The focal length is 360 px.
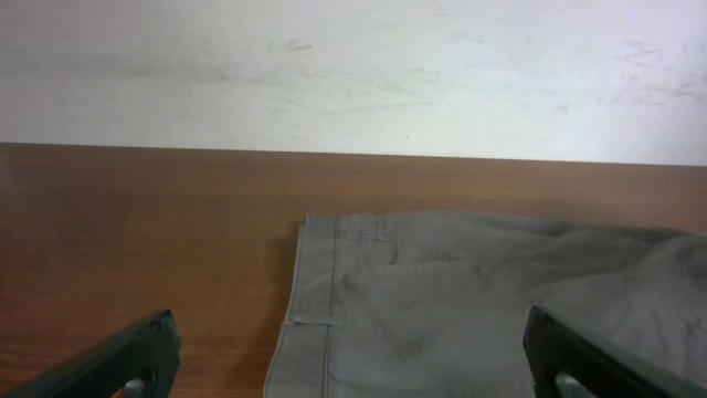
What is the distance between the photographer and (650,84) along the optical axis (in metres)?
0.60

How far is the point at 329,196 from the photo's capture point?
0.50 m

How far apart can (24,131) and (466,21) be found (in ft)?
2.37

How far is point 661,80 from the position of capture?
0.60 metres

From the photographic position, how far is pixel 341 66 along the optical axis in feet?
1.83

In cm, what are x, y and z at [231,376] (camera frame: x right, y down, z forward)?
(-9.2, 13.1, 26.5)

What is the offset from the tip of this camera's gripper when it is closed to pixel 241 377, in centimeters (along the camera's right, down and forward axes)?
(-8.4, 9.8, 16.9)

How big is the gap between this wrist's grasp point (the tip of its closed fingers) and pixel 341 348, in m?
0.21

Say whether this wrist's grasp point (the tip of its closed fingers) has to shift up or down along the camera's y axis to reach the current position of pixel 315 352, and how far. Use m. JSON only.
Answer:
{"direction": "down", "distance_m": 0.088}

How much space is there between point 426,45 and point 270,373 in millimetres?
495

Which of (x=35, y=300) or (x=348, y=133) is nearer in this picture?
(x=35, y=300)

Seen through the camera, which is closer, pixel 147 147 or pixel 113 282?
pixel 113 282

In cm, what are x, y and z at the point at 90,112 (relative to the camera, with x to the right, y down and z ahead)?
(-42.4, -14.1, 56.7)

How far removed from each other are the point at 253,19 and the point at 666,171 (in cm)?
76.4

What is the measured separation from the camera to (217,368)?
270mm

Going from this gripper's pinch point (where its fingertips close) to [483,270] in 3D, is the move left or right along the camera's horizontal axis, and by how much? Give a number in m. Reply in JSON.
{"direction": "right", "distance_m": 0.136}

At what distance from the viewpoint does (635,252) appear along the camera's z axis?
0.42 meters

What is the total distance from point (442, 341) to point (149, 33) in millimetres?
563

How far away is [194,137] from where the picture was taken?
598mm

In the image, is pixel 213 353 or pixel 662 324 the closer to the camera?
pixel 213 353

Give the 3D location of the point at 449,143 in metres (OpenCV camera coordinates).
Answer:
(0.166, -0.100, 0.632)

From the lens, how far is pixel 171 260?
0.37 metres

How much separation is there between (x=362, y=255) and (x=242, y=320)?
5.56 inches

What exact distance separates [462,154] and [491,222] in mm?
218

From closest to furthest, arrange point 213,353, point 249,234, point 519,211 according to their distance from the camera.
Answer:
point 213,353 < point 249,234 < point 519,211

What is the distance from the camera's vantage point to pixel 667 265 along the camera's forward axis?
0.40 metres

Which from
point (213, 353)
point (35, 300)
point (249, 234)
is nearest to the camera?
point (213, 353)
